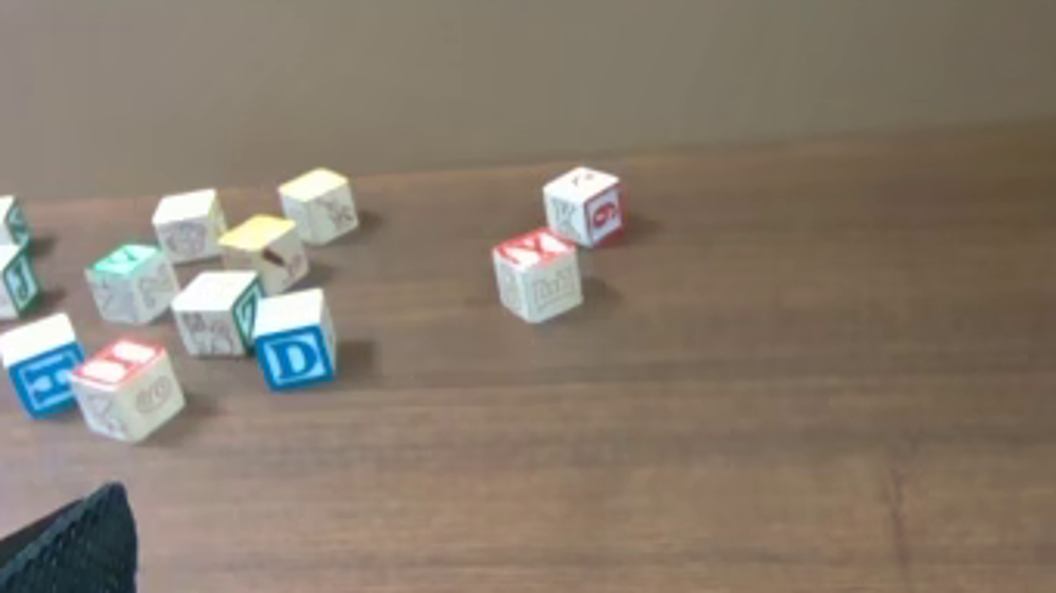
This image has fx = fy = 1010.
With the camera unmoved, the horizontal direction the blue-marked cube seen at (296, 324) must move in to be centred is right.
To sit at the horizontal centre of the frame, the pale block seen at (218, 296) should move right.
